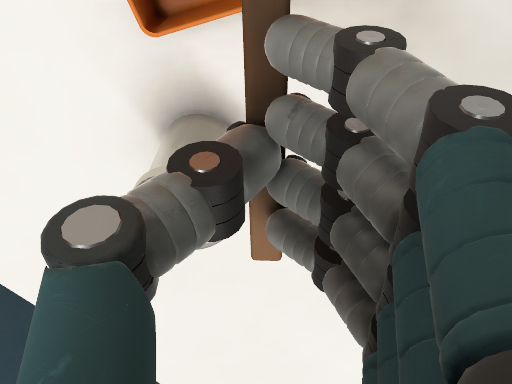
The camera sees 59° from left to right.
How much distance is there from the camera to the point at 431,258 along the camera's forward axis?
0.207ft

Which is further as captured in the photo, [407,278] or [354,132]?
[354,132]

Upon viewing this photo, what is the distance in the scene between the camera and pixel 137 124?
1.070ft

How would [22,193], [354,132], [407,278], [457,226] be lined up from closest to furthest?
[457,226]
[407,278]
[354,132]
[22,193]

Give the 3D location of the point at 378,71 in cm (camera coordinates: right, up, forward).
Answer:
(2.5, 2.5, 9.3)

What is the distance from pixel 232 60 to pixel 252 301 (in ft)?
0.837

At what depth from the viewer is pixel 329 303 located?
1.469 ft

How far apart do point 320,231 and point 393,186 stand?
4.2 centimetres

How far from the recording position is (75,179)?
365 millimetres

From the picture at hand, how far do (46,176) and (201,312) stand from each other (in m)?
0.208

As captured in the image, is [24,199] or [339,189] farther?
[24,199]

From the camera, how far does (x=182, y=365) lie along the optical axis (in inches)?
21.63

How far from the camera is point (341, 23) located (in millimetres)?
269

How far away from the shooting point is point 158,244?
10.7cm

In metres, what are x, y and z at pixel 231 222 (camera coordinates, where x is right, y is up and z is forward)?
(-0.007, -0.008, 0.126)

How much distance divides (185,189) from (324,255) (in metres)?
0.054

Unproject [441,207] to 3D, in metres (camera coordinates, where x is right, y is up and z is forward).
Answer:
(0.027, -0.002, 0.065)

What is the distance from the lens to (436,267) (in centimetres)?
6.2

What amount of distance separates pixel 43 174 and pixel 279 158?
28.8 cm

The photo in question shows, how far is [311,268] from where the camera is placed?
0.152 m

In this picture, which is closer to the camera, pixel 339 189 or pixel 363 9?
pixel 339 189

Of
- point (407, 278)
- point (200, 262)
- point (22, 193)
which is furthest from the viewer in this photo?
point (200, 262)

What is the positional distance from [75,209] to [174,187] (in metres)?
0.024
